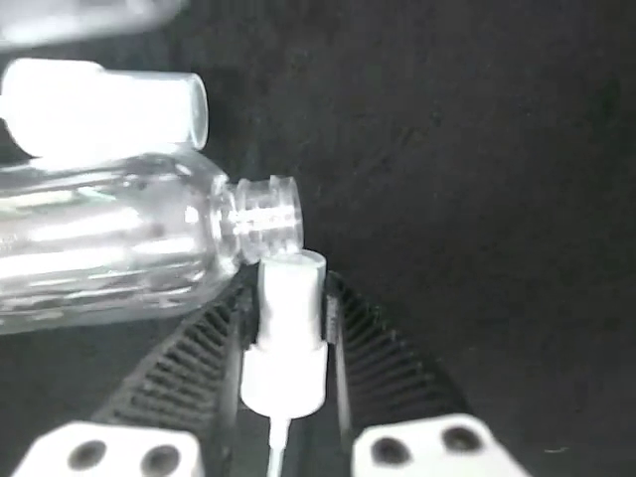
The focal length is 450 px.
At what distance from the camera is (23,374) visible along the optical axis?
0.143 m

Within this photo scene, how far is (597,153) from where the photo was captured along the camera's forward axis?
11.8 centimetres

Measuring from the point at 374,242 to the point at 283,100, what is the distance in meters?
0.046

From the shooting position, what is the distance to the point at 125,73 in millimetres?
115

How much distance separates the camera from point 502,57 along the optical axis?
113 millimetres

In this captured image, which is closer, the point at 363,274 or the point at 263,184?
the point at 263,184

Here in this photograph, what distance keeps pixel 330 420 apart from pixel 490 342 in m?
0.055

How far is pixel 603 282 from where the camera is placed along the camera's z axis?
12.6 centimetres

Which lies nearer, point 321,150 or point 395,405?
point 395,405

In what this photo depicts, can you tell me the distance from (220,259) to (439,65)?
0.239 ft

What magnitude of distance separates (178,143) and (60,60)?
40 millimetres

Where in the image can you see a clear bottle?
[110, 249]

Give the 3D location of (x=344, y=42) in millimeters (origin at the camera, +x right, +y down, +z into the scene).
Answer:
(8, -48, 114)

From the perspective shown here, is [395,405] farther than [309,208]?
No

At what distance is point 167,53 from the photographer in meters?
0.116

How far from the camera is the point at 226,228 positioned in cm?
10.0

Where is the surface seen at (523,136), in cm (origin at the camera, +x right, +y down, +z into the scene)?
(5.5, -2.5, 11.7)

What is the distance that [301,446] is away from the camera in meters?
0.146
